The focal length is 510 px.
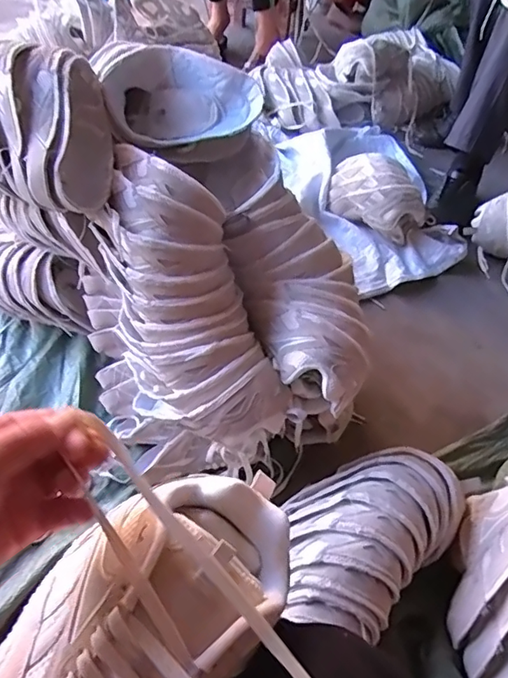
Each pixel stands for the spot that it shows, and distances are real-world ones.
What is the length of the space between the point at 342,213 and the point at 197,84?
0.576 m

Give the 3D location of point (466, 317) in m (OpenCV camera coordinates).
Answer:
(0.472, -0.047, 1.131)

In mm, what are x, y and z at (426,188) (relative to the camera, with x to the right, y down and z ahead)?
(483, -421, 1424)

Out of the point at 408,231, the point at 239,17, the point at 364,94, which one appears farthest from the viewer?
the point at 239,17

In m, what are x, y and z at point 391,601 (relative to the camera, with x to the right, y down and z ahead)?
(0.164, 0.313, 0.610)

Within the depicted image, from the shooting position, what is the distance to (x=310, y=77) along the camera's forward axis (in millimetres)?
1549

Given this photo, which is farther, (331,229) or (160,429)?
(331,229)

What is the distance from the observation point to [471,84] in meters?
1.264

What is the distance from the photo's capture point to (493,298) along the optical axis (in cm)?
116.1

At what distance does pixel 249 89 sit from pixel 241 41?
1704mm

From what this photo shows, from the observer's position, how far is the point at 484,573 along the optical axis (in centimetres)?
63.4

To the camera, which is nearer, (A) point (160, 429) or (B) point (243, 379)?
(B) point (243, 379)

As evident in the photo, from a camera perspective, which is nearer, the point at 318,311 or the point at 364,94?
the point at 318,311

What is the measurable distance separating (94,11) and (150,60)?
73.9 centimetres

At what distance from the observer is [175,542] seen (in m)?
0.291

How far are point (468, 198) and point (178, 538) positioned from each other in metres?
1.262

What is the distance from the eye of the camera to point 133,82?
2.676 feet

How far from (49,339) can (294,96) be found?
1.050 meters

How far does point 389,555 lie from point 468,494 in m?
0.234

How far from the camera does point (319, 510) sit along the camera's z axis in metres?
0.645

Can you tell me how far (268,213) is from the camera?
2.381 feet

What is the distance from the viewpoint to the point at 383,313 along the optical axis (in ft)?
3.595

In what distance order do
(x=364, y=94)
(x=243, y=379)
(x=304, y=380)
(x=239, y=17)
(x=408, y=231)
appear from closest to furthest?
(x=243, y=379) < (x=304, y=380) < (x=408, y=231) < (x=364, y=94) < (x=239, y=17)
